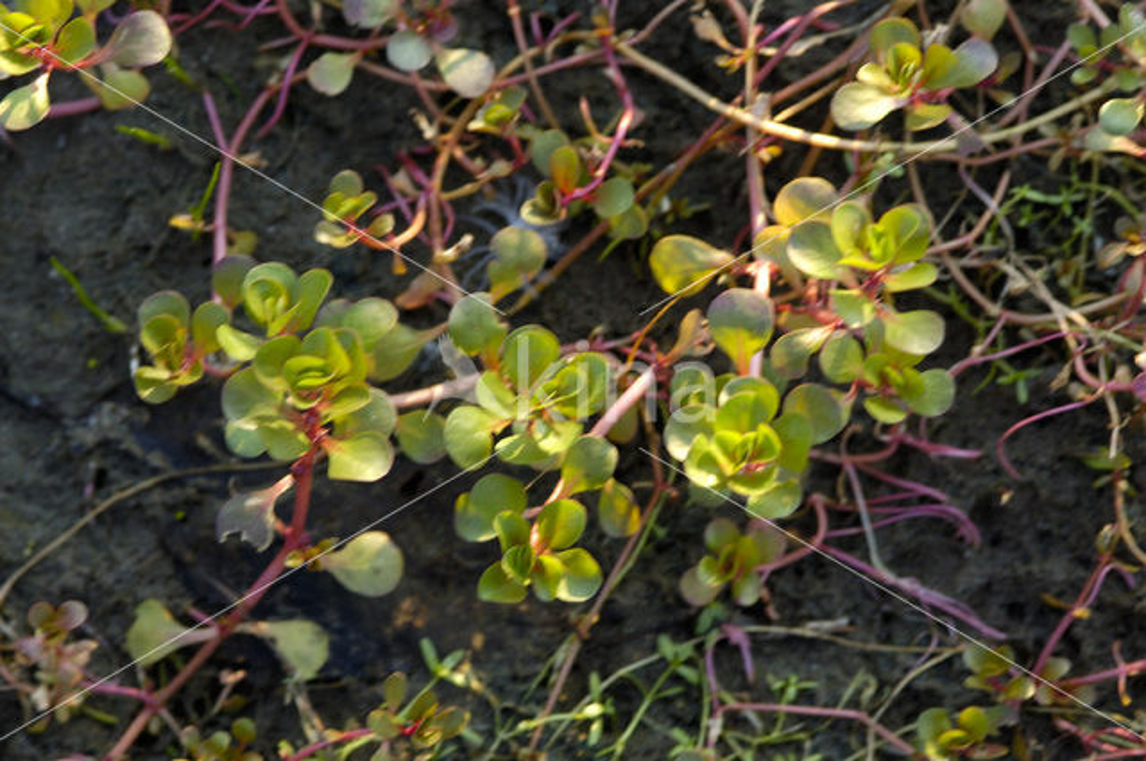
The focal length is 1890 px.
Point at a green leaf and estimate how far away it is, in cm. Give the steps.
Pixel: (684, 264)
Endpoints: (649, 264), (733, 260)
Apparent span = sqrt((733 - 649)^2 + (264 - 260)^2) = 84 px
True span ≈ 1.5 cm
Depth = focal length * true span / apparent span = 1890 * 1.5 / 84 = 33.8 cm
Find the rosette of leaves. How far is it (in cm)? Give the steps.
Pixel: (520, 393)
Endpoints: (453, 307), (602, 482)
Apparent span = sqrt((602 - 453)^2 + (482 - 307)^2) = 230 px
True span ≈ 3.9 cm
Depth = focal length * true span / apparent span = 1890 * 3.9 / 230 = 32.0 cm
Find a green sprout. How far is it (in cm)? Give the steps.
Pixel: (731, 563)
Endpoints: (684, 598), (772, 529)
Apparent span = sqrt((772 - 684)^2 + (598 - 529)^2) = 112 px
True span ≈ 2.1 cm
Depth = focal length * true span / apparent span = 1890 * 2.1 / 112 = 35.4 cm
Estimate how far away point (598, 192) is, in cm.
35.4
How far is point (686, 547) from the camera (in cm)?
35.9
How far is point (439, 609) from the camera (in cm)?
35.5
